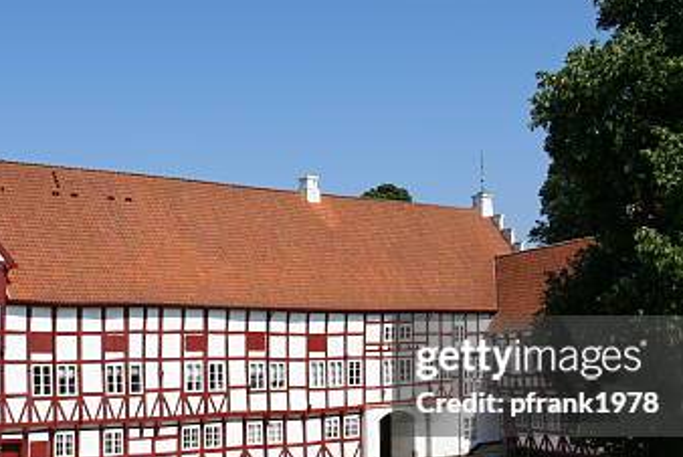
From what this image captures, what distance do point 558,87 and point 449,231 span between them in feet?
102

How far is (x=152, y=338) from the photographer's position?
36113mm

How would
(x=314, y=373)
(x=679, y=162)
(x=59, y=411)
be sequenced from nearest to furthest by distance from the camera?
(x=679, y=162), (x=59, y=411), (x=314, y=373)

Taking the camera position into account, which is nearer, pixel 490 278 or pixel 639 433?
pixel 639 433

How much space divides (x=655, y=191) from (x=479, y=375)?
97.6 feet

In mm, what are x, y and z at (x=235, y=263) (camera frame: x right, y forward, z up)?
(-4052, 39821, -1351)

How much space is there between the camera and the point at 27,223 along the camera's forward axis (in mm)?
35622

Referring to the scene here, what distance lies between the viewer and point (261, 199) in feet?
144

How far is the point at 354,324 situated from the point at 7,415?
48.1ft

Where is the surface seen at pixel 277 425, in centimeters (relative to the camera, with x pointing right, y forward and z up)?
(-242, 3964, -748)

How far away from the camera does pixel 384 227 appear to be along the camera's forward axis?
46.8 meters

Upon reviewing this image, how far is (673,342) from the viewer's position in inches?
628

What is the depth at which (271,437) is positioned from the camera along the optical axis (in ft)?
129

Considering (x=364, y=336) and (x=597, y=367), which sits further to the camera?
(x=364, y=336)

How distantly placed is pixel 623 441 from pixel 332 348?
23853 millimetres

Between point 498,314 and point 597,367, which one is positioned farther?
point 498,314

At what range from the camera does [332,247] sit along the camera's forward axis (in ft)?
143

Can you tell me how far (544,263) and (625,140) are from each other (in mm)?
28030

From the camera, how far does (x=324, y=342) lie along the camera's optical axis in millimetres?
41113

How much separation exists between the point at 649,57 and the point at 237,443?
25.2 metres

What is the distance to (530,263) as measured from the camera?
45.9 m

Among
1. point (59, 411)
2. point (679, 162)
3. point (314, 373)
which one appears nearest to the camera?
point (679, 162)

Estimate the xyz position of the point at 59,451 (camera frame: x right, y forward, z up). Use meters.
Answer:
(-9.27, 33.95, -7.35)
